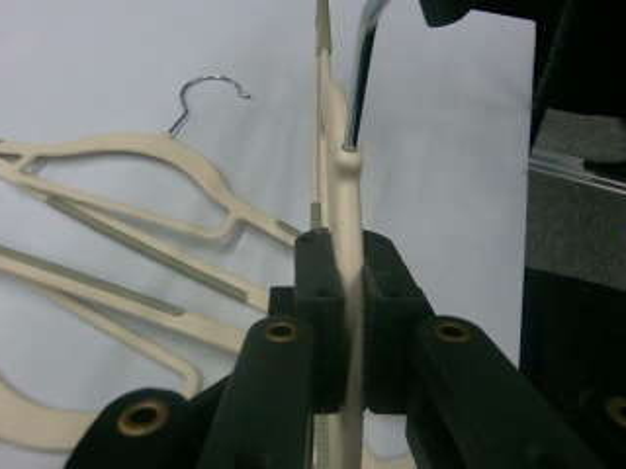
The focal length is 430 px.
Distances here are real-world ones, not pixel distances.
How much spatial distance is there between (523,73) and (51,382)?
1.419 feet

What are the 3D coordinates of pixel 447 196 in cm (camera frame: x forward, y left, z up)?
(30.2, -9.5, 2.7)

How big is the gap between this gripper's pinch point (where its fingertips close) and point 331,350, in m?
0.039

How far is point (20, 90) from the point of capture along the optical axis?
12.91 inches

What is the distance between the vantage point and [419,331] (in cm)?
7.1

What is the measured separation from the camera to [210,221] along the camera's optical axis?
275 mm

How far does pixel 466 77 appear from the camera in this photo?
14.92 inches

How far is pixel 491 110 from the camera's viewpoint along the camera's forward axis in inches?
14.10

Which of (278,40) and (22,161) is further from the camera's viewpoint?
(278,40)

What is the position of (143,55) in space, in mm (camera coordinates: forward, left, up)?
(363, 146, 155)

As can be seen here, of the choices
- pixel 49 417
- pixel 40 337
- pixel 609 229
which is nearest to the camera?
pixel 49 417

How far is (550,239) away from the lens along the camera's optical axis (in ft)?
3.392

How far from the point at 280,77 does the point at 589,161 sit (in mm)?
1112

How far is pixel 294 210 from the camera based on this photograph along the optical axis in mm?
285

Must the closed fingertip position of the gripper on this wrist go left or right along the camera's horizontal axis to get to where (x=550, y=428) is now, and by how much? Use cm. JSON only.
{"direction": "right", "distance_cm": 2.1}

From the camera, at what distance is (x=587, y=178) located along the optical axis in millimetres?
1127

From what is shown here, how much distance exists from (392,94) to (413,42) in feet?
0.274

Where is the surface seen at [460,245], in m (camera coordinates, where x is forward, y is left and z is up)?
(0.281, -0.097, -0.007)

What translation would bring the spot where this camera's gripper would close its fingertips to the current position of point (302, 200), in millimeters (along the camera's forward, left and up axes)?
(177, 15, 31)

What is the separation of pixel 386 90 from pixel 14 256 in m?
0.297

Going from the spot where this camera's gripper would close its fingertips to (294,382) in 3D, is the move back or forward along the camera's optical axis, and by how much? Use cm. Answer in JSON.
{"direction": "back", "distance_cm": 5.4}

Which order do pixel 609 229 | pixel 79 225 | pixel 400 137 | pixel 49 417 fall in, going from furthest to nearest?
pixel 609 229, pixel 400 137, pixel 79 225, pixel 49 417

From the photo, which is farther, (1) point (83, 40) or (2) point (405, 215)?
(1) point (83, 40)

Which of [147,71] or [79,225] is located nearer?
[79,225]

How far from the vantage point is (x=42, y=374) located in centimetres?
21.6

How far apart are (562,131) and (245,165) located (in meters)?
1.238

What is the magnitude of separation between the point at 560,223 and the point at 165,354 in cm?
109.2
